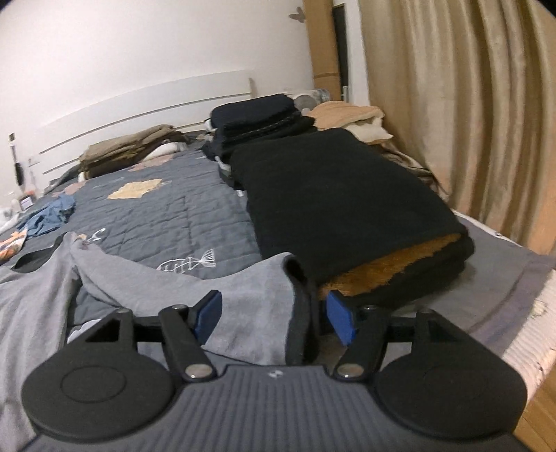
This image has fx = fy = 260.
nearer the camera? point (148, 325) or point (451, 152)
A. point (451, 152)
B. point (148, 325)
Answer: B
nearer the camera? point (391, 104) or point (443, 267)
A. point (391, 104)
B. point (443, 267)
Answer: B
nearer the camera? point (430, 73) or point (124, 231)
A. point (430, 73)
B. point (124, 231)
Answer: B
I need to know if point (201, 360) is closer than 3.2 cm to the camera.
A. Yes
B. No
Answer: B
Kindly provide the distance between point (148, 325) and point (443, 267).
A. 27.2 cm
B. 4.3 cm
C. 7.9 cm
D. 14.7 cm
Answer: A
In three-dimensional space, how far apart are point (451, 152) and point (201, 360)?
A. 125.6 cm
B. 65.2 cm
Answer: A
